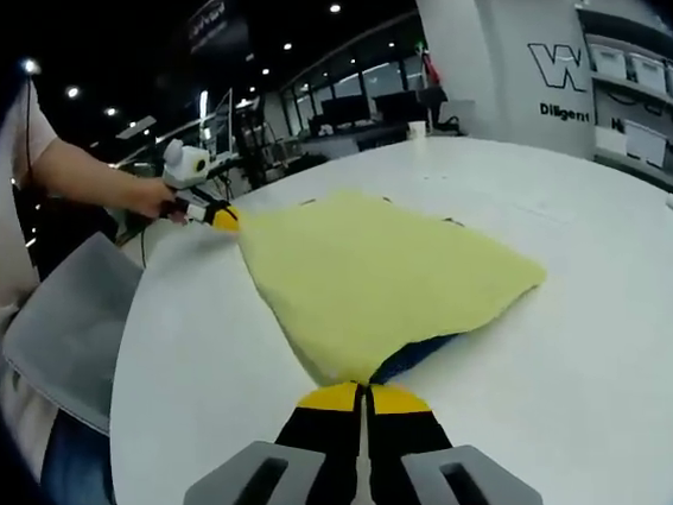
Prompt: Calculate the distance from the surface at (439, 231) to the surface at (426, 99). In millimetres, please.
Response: 2578 mm

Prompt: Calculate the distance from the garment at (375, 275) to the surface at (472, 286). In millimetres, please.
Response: 83 mm

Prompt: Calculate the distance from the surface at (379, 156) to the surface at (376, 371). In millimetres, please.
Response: 734 mm

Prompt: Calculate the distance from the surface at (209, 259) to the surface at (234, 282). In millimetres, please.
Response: 121 mm

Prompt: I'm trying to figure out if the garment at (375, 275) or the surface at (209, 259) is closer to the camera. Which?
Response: The garment at (375, 275)

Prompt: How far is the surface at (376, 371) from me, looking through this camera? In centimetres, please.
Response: 12.8 cm

